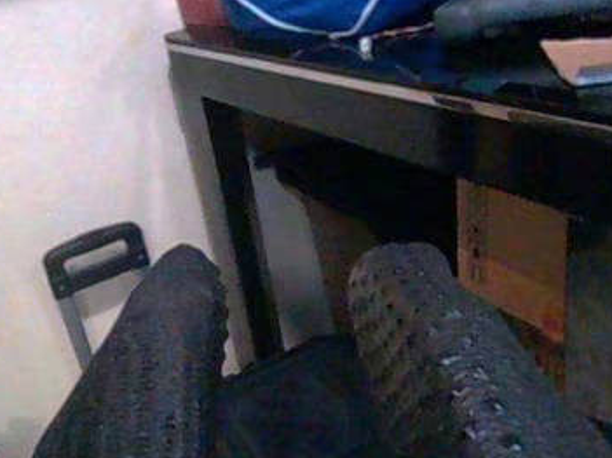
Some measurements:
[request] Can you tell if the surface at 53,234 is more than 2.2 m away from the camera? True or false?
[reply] false
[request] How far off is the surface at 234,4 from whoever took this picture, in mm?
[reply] 749
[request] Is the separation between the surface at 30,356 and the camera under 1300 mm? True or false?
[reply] true
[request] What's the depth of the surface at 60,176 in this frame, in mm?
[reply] 955
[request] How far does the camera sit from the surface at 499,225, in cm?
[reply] 68.3
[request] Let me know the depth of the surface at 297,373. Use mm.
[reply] 953
